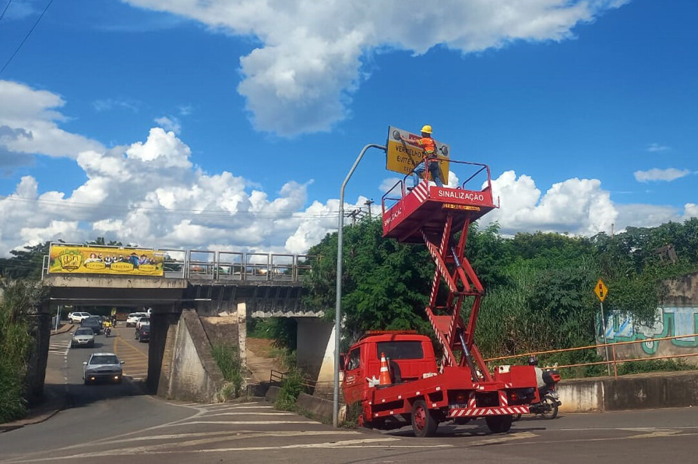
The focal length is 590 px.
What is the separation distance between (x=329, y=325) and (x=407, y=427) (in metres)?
17.2

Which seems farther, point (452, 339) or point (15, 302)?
point (15, 302)

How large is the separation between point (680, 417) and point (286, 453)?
906cm

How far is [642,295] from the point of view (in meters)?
19.3

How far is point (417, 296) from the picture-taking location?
2458 cm

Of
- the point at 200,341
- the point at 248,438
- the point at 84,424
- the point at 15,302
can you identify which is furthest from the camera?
the point at 200,341

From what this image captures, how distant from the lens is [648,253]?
29984mm

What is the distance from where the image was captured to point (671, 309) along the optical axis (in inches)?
737

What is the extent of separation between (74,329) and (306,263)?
52.0 metres

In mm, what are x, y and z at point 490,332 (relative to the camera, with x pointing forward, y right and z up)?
(21812, 5256, -3724)

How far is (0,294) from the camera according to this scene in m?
23.5

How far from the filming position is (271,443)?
1175 centimetres

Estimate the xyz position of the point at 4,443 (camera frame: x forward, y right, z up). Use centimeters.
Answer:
(1417, -830, -511)

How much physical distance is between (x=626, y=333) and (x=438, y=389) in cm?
1089

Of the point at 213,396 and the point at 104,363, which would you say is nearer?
the point at 213,396

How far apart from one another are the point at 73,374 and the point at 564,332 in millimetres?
34197

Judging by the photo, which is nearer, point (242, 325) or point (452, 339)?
point (452, 339)

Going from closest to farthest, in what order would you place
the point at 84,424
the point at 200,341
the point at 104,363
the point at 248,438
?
the point at 248,438
the point at 84,424
the point at 200,341
the point at 104,363

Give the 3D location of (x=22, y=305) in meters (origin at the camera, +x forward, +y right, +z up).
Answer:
(23.52, -13.05, -2.96)

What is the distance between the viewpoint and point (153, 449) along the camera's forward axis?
37.2 ft

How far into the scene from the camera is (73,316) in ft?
260

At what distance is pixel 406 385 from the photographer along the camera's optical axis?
12.8 metres

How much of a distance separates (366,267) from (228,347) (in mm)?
8228
